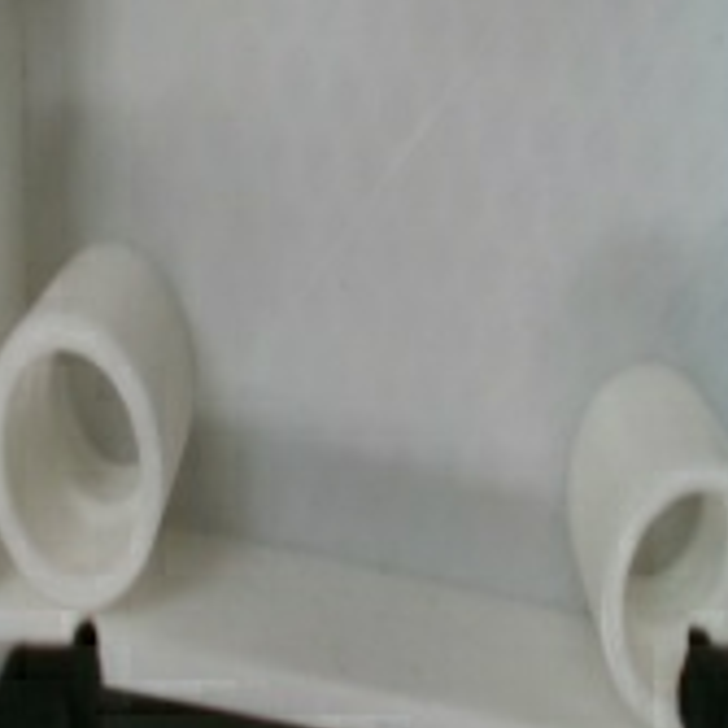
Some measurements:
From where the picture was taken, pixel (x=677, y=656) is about 14.2 cm away.
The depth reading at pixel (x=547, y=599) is 15.9 cm.
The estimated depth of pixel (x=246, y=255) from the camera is 14.4 cm.
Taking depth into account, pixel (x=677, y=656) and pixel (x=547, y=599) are 2.7 cm apart.
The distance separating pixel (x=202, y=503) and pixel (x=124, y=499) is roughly 1.8 cm.
